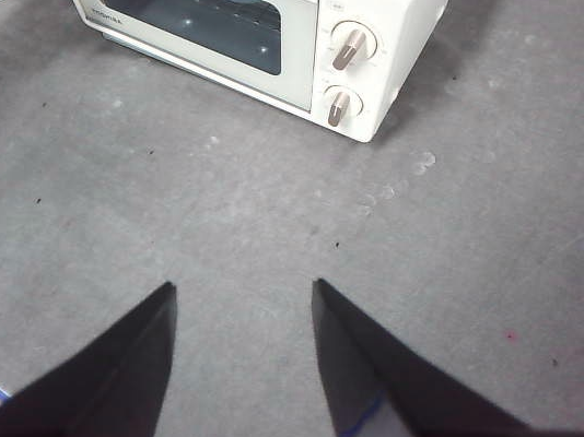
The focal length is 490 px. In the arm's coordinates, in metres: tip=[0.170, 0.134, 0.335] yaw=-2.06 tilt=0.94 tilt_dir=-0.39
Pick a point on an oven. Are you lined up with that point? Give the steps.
Oven: pixel (399, 49)
Where the gripper would land, going straight down: (290, 431)
Error right in the picture: about 0.098 m
Error up in the picture: about 0.242 m
Picture right, in the arm's axes = (cos(yaw), sin(yaw)) = (cos(-2.06), sin(-2.06)) = (-0.470, -0.883)
Picture up, in the arm's axes = (-sin(yaw), cos(yaw)) = (0.883, -0.470)
Move = error right * picture right + error up * picture up = 0.098 * (-0.470, -0.883) + 0.242 * (0.883, -0.470) = (0.168, -0.200) m
New position = tip + move = (0.170, 0.134) + (0.168, -0.200) = (0.338, -0.066) m
Distance to move = sqrt(0.168^2 + (-0.200)^2) = 0.261 m
Lined up (within 0.02 m)? 0.261 >= 0.02, so no
